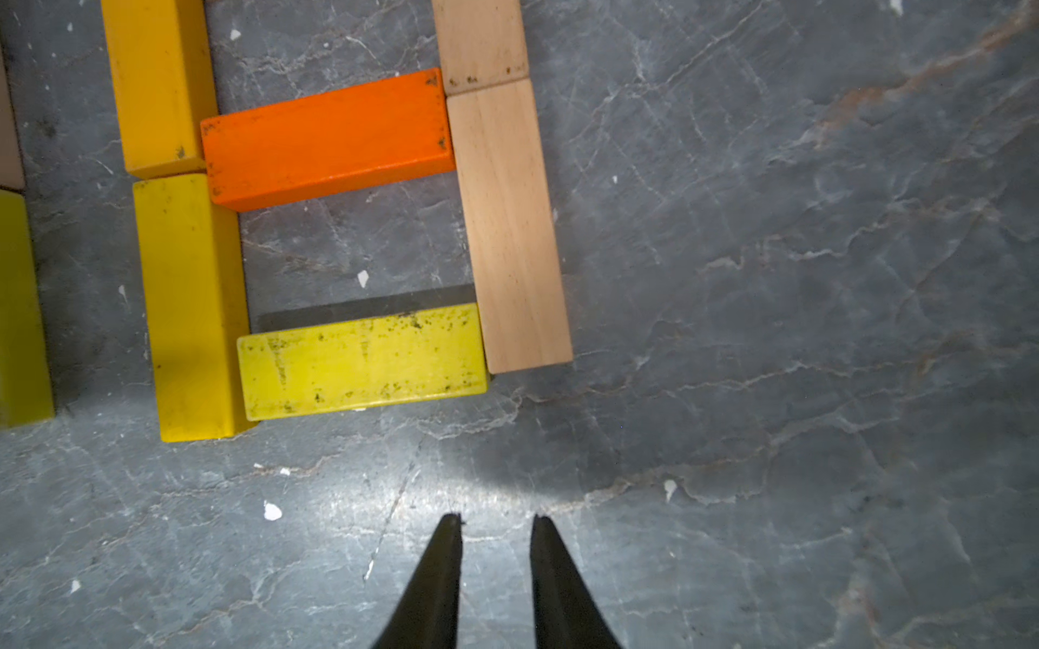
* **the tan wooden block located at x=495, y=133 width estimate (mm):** 29
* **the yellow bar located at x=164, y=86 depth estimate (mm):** 132
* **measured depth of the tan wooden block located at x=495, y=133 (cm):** 12.3
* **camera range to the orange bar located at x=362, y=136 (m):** 0.127
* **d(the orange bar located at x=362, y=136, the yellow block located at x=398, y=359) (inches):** 2.9
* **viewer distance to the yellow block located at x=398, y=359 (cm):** 13.0
